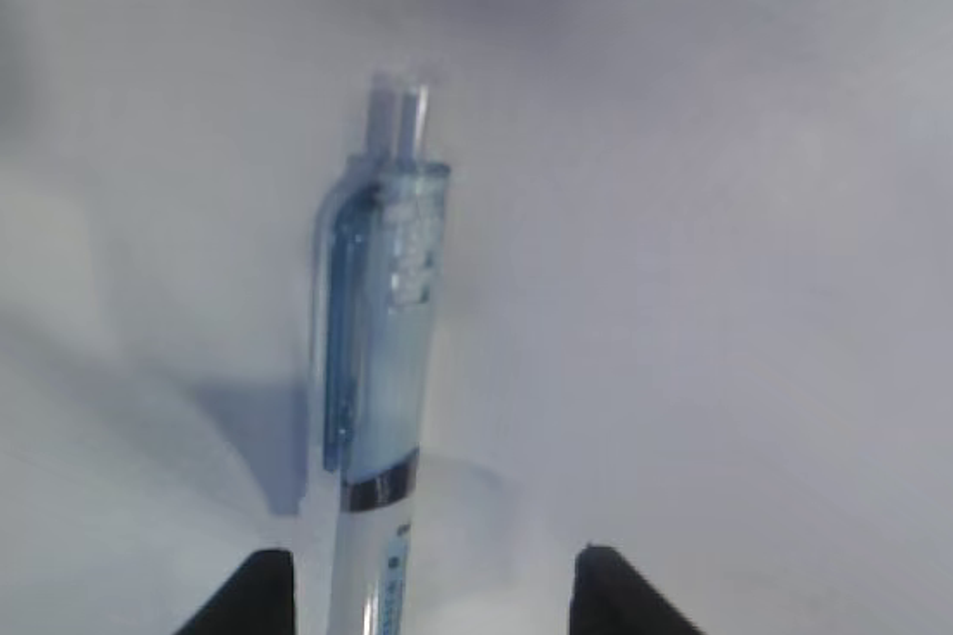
Question: How far ahead of your fingertips is the blue-grey pen, counting only the way the gripper faces?
Answer: ~0.013m

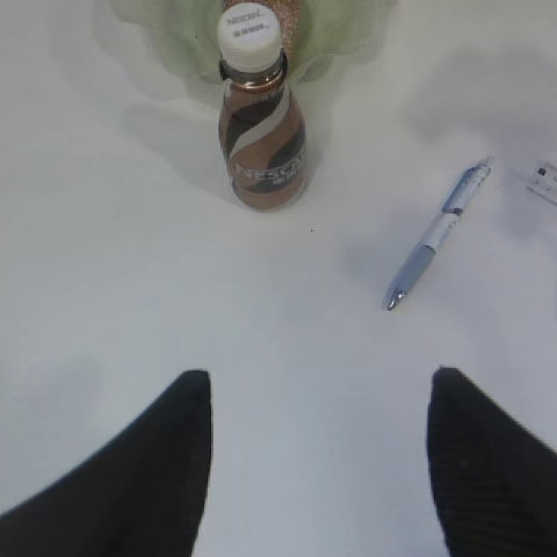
Question: How far ahead of your fingertips is the bottle, counting only the way the gripper faces?
Answer: ~0.237m

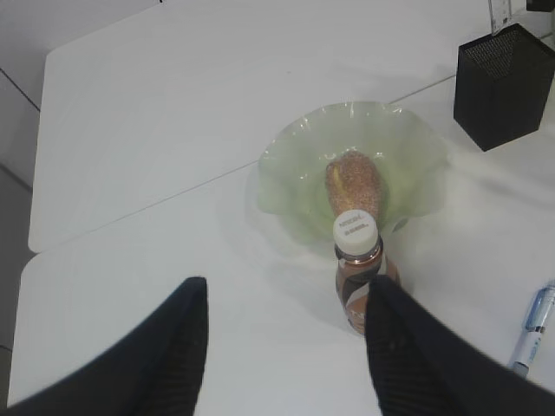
Question: How far ahead of your fingertips is the blue-grey pen, counting only the way the gripper faces?
Answer: ~0.204m

